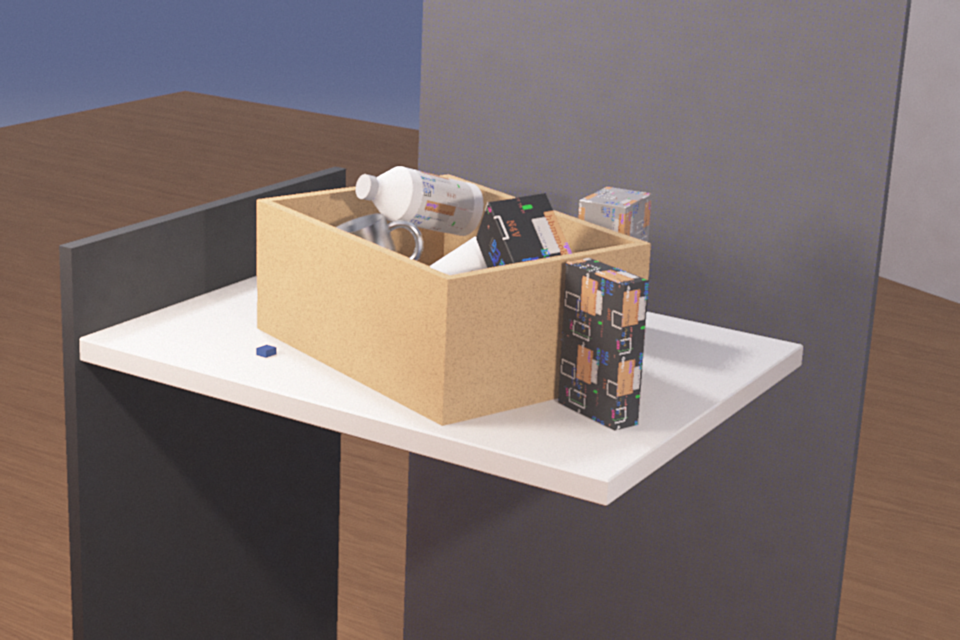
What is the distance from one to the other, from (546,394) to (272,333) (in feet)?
1.284

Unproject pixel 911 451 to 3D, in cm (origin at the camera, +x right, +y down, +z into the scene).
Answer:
(104.7, 31.9, 415.4)

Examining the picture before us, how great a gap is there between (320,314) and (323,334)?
2.4 cm

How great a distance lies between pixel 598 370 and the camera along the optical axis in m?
1.914

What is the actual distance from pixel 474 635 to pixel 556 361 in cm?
108.5

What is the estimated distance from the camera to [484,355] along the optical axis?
1910 millimetres

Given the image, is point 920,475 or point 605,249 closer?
point 605,249

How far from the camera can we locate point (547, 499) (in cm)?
279.4

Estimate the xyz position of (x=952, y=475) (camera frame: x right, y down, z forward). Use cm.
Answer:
(111.0, 36.5, 402.0)

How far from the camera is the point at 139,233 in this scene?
2189mm

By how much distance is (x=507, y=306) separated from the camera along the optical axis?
191.2cm

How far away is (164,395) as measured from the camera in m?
2.296

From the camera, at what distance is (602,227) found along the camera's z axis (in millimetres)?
2088

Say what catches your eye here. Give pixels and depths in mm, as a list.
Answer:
- bottle (424,200): 2132 mm

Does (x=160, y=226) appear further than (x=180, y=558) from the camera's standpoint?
No

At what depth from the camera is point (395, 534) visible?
141.05 inches

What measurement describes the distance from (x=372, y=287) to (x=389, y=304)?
0.119 feet

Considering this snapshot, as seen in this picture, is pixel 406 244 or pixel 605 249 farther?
pixel 406 244
